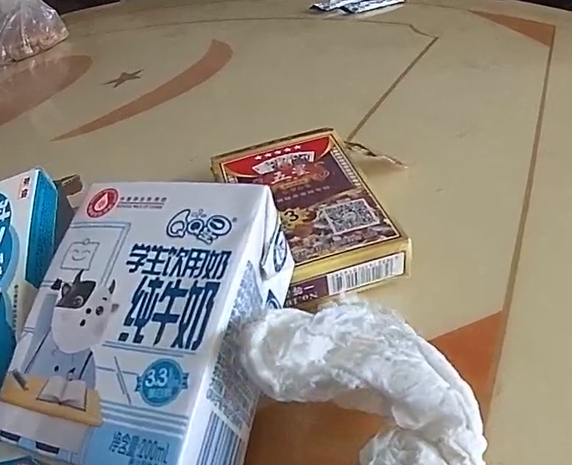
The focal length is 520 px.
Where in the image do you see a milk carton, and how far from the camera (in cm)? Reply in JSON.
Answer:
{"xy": [145, 336], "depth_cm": 12.3}

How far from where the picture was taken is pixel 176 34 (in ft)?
1.774

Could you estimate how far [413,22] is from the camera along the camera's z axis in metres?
0.480

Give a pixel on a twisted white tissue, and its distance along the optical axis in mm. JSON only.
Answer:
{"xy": [370, 344], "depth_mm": 111}

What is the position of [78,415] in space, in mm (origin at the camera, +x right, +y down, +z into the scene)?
(-53, 40, 114)

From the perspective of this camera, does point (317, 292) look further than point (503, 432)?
Yes

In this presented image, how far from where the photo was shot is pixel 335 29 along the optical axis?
1.546ft

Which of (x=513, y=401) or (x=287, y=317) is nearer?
(x=287, y=317)

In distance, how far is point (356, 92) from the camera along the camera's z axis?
1.116ft

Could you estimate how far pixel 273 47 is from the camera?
44.4 cm

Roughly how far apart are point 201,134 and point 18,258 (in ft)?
0.550

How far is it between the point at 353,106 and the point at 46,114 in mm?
274

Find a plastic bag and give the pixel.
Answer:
[15,18]

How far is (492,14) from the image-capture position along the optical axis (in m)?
0.510

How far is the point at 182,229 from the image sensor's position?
0.458ft

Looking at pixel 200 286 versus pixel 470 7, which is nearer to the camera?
pixel 200 286

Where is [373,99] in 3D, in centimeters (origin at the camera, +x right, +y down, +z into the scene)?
(5.3, -8.8, 32.8)

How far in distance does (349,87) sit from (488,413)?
0.852 ft

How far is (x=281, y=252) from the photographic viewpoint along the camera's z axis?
15.2 cm

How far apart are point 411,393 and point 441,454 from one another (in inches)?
0.57
